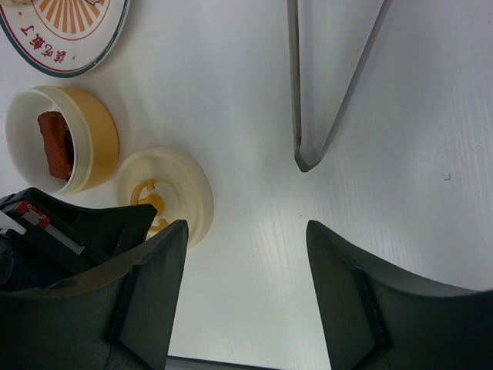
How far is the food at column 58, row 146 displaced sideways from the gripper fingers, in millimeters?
198 mm left
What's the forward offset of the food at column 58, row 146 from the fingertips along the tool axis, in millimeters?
156 mm
